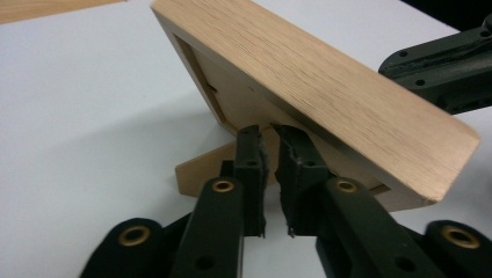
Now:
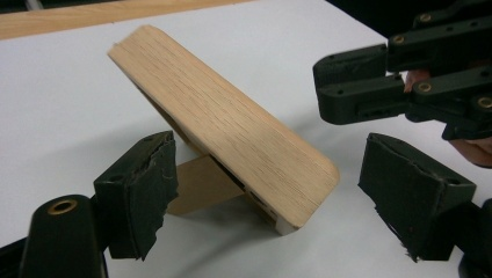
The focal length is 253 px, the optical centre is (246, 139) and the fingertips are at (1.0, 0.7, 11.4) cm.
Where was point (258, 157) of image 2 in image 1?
[366, 117]
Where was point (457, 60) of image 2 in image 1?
out of view
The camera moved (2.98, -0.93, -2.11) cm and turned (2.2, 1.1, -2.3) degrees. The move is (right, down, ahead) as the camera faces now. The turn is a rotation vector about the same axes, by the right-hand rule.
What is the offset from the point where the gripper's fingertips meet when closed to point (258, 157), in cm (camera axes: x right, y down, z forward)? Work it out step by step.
In image 1: (366, 117)
Lens distortion: small
With the camera's turn undone = (366, 117) rotated by (-2.2, -1.1, 2.3) degrees = (360, 132)
Parallax in x = 360 - 258 = 102 px
Pixels from centre = 360 - 246 = 114 px
Depth = (focal length × move right - pixels from centre × move ahead) / parallax = (253 × 2.98 - 114 × (-2.11)) / 102 = (753.94 - (-240.54)) / 102 = 994.48 / 102 = 9.7 cm
Right of the camera = (x - centre x) × depth / focal length = (258 - 246) × 9.7 / 253 = 0.5 cm
Down from the camera = (y - centre y) × depth / focal length = (157 - 139) × 9.7 / 253 = 0.7 cm
From the fingertips = (right, down, depth) - fingertips = (0.5, 0.7, 9.7) - (1.0, 0.7, 11.4) = (-0.5, 0.0, -1.7) cm
Would the fingertips close on that exact spot? yes
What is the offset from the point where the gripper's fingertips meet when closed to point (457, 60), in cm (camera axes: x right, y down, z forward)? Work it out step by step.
In image 1: out of view, so can't triangulate
Depth by eye ≈ 13.5 cm
Right of the camera = (x - centre x) × depth / focal length = (457 - 246) × 13.5 / 253 = 11.3 cm
Down from the camera = (y - centre y) × depth / focal length = (60 - 139) × 13.5 / 253 = -4.2 cm
From the fingertips = (right, down, depth) - fingertips = (11.3, -4.2, 13.5) - (1.0, 0.7, 11.4) = (10.3, -4.9, 2.1) cm
Would the fingertips close on that exact spot? no
